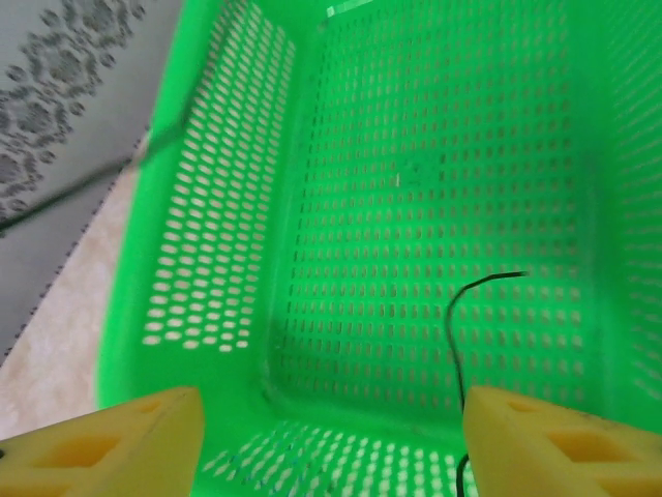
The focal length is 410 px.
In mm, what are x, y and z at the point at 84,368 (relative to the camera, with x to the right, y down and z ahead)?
(-221, 103, 361)

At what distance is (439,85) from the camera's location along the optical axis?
264mm

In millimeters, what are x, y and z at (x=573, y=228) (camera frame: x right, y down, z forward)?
(123, -12, 205)

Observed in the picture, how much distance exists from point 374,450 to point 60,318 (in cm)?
35.3

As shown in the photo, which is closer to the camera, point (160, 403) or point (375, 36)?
point (160, 403)

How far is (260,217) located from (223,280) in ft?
0.170

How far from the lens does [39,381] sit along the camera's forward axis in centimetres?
38.6

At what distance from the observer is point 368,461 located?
188 mm

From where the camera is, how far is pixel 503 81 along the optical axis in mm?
244

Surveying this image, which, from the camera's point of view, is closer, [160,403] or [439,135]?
[160,403]

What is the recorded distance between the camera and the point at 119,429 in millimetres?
71

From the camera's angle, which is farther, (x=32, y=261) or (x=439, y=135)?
(x=32, y=261)

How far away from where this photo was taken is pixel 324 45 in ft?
1.061

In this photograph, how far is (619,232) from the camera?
0.186 meters

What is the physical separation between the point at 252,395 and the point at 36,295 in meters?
0.377

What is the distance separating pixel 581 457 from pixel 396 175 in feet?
0.679

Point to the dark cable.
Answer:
(448, 323)

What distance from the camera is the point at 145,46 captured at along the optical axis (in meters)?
0.436
